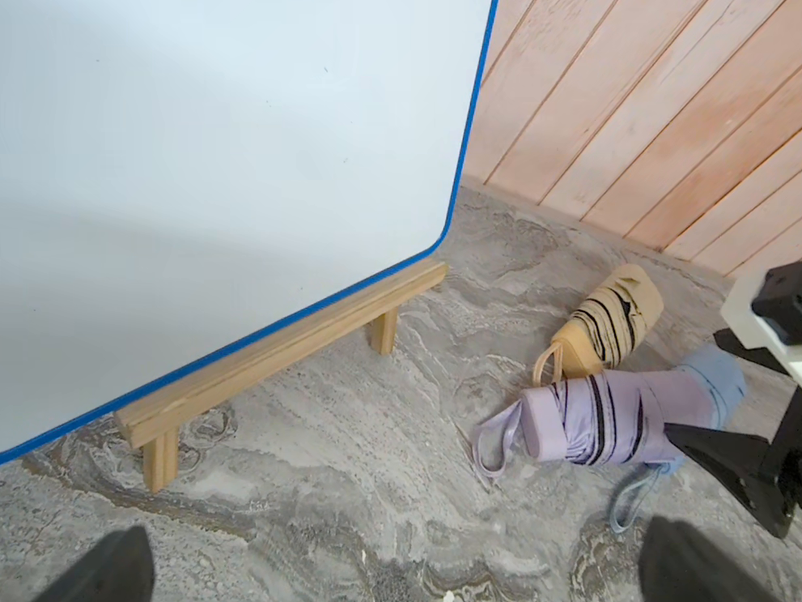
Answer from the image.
Check the distance from my fingertips to the small wooden easel @ (149, 419). Reply in plain English.
Answer:
The fingertips are 18.9 centimeters from the small wooden easel @ (149, 419).
